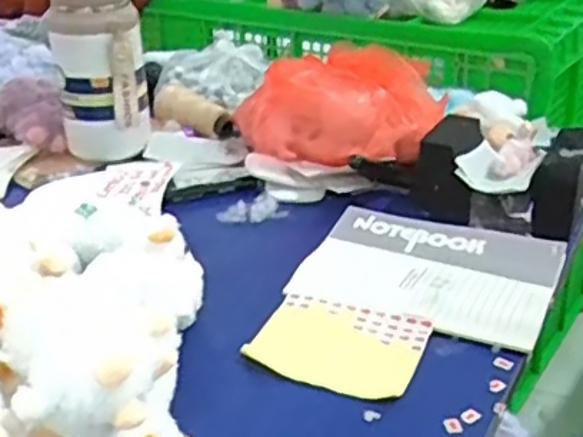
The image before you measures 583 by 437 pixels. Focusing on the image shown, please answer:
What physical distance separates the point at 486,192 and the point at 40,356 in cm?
45.9

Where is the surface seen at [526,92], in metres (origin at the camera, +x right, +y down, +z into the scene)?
(0.289, -0.155, 0.971)

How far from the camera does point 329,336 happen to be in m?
0.597

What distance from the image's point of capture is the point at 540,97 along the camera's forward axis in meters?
0.995

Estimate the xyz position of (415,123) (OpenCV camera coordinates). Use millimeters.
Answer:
(128, -98, 820)

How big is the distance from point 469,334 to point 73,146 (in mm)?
507

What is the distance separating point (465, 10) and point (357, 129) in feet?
1.134

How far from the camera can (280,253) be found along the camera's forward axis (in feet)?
2.286

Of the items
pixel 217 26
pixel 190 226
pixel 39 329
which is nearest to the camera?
pixel 39 329

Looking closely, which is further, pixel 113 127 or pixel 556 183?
pixel 113 127

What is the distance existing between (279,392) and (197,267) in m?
0.126

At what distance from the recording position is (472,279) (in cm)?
64.2

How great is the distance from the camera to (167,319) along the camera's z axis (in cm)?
49.8

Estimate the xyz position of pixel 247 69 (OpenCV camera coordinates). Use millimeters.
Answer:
(-56, -192, 1028)

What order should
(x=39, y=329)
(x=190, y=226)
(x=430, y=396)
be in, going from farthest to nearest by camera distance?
1. (x=190, y=226)
2. (x=430, y=396)
3. (x=39, y=329)

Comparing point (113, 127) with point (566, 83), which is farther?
point (566, 83)

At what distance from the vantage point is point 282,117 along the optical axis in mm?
826

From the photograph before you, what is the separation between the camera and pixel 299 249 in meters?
0.701

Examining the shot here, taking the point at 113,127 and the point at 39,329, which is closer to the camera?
the point at 39,329

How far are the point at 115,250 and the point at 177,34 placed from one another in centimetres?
64.1

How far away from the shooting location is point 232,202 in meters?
0.780

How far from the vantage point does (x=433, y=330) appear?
59.2 centimetres

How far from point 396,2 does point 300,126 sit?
33.4 cm
